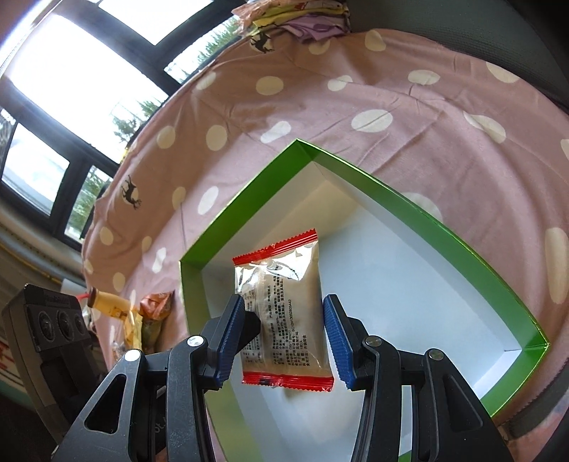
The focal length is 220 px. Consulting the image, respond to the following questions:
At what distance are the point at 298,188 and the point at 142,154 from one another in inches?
21.55

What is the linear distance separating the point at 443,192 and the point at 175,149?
0.608 meters

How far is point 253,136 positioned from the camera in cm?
43.4

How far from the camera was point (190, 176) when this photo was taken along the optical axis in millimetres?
539

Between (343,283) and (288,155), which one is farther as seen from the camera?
(288,155)

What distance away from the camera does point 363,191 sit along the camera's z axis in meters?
0.175

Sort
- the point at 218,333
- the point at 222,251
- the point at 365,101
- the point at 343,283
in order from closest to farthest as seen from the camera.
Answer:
the point at 218,333
the point at 343,283
the point at 222,251
the point at 365,101

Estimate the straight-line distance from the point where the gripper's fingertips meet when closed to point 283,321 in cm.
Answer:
1.2

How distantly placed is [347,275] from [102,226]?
0.778m

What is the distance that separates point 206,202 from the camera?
436mm

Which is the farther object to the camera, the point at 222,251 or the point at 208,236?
the point at 222,251

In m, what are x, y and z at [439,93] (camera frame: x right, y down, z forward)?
(0.248, -0.239, 0.219)

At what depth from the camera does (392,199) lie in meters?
0.131

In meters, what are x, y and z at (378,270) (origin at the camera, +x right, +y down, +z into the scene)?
(0.083, 0.024, 0.177)

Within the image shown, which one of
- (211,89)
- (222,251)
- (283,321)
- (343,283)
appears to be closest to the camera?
(283,321)

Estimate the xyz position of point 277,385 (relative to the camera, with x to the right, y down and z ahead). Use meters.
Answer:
(-0.003, 0.086, 0.113)

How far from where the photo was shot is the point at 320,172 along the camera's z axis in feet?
0.821

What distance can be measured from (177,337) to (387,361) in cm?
34.0

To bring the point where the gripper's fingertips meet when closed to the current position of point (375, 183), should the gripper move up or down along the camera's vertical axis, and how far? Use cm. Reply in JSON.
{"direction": "up", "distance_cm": 7.8}

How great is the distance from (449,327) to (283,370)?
12.4 centimetres

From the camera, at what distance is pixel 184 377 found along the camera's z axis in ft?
0.186

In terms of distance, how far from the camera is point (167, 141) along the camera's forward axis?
50.5 centimetres

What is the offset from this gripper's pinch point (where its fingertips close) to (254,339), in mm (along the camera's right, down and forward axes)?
(-19, 25, 0)

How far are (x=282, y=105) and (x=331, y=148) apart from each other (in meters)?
0.224

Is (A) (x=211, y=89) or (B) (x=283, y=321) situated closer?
(B) (x=283, y=321)

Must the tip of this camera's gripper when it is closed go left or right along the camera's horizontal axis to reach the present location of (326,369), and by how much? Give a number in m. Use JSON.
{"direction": "right", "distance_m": 0.023}

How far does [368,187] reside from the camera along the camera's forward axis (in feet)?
0.511
